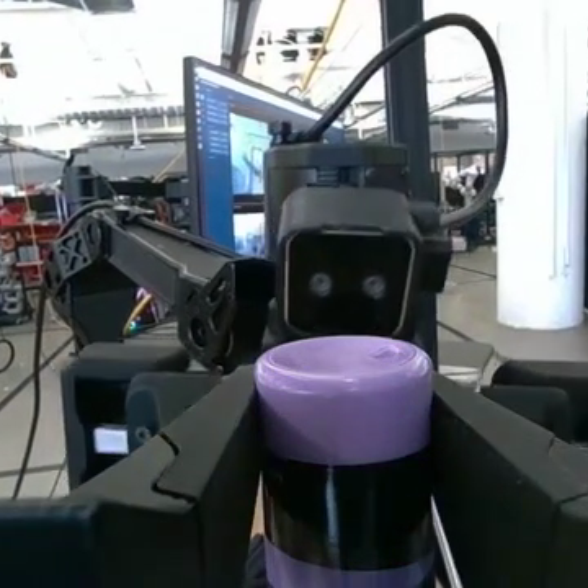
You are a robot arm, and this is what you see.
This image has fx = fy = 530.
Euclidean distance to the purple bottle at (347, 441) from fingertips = 0.9 inches.
